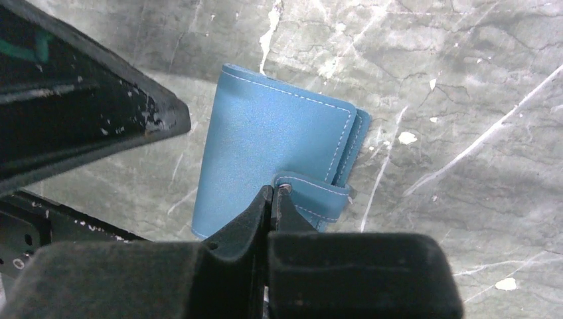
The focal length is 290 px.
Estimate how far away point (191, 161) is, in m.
0.182
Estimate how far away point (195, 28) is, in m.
0.153
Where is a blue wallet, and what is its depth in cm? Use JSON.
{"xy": [286, 133], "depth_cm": 14.8}
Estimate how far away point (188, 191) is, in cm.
19.0
